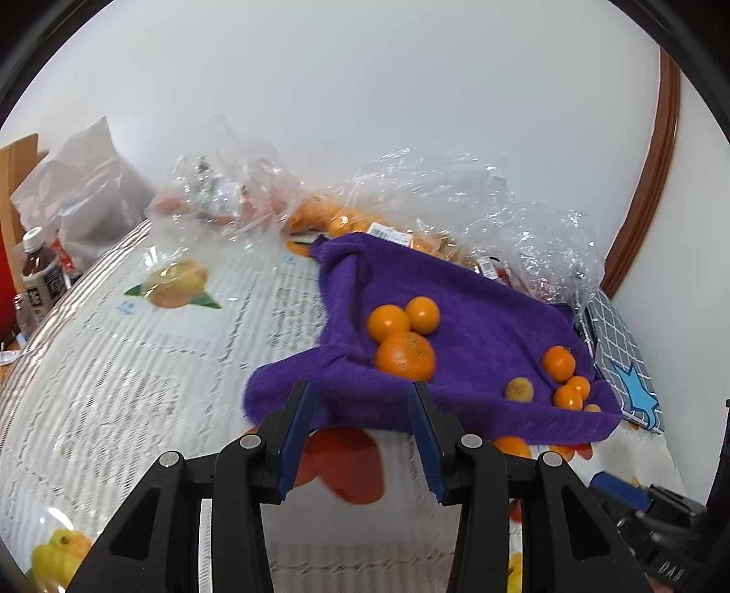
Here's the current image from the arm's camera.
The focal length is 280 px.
Let me know the depth of the point at (x=311, y=132). The camera is 14.1 inches from the point at (x=311, y=132).
Is the camera more than 2 inches away from the point at (x=311, y=491)? True or false? true
How far does the point at (x=298, y=431) sit from the point at (x=321, y=144)? Looks like 16.4 inches.
What is the distance between the camera and the point at (x=154, y=168)? 13.5 inches.
